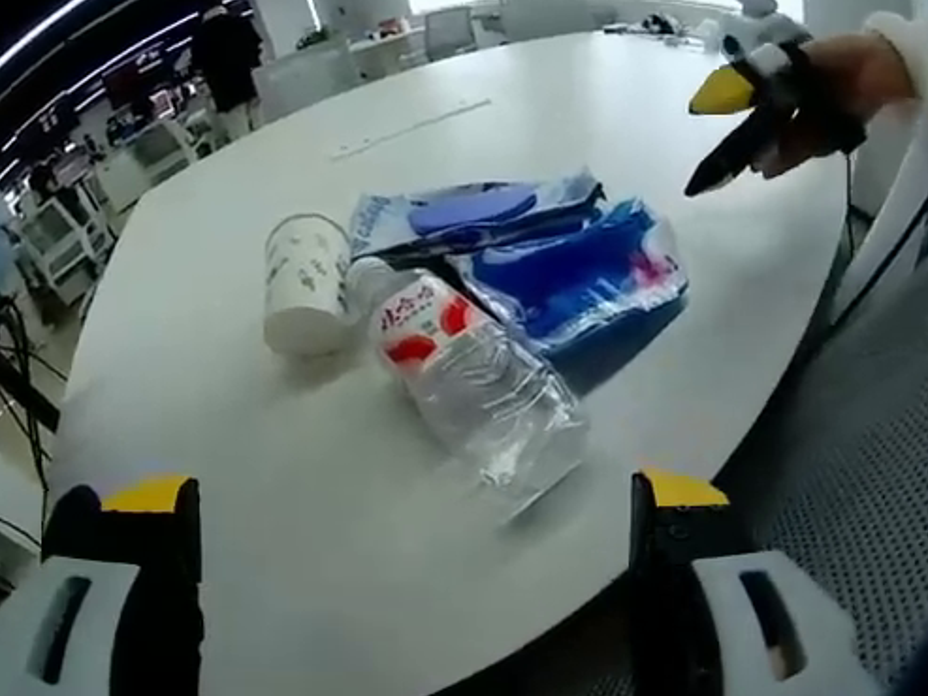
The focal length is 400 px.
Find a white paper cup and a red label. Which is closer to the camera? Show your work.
White paper cup: pixel (305, 284), depth: about 23.6 cm
Red label: pixel (428, 320), depth: about 18.5 cm
Comparison: 18.5 < 23.6
Closer to the camera: red label
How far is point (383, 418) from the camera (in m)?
0.22
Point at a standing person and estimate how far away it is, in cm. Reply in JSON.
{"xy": [230, 46], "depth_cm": 199.2}
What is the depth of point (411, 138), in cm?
54.7
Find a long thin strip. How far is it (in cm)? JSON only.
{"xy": [415, 126], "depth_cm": 58.6}
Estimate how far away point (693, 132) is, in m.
0.39
